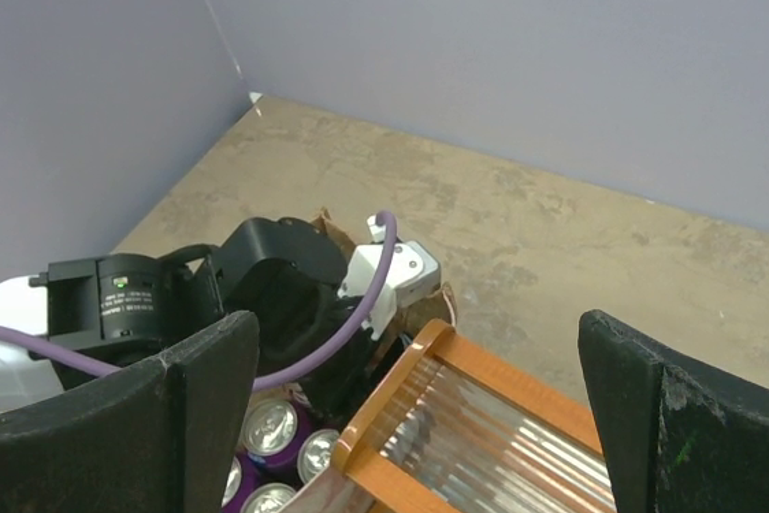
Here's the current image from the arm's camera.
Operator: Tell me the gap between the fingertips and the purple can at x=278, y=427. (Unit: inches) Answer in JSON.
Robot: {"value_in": 15.8}
